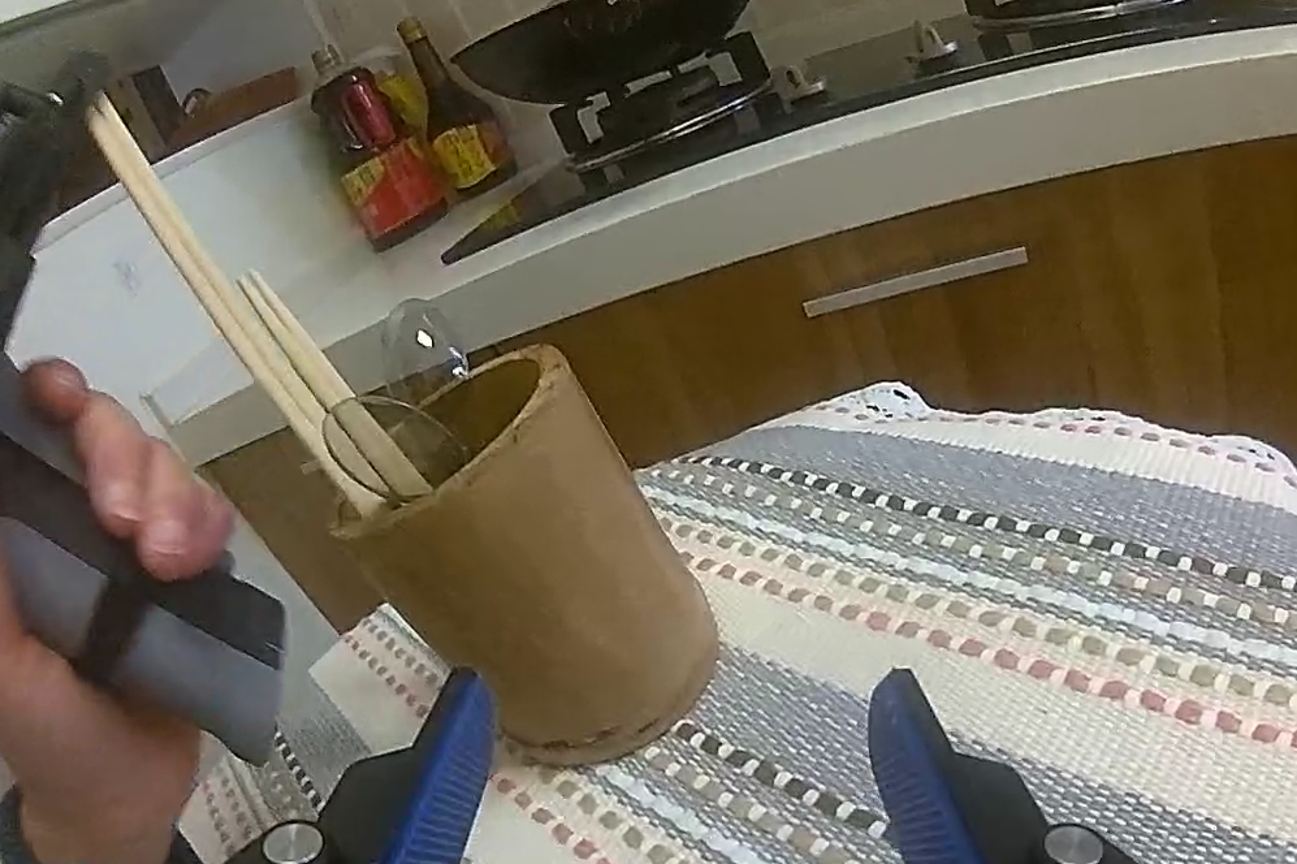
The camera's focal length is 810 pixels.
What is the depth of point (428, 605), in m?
0.24
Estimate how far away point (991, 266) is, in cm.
44.8
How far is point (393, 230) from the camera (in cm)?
96.5
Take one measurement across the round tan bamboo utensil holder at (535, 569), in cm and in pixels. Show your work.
True size ≈ 8.6 cm
Edges: (424, 638), (646, 506)
Size in pixels = sqrt((646 - 424)^2 + (638 - 506)^2) = 258 px
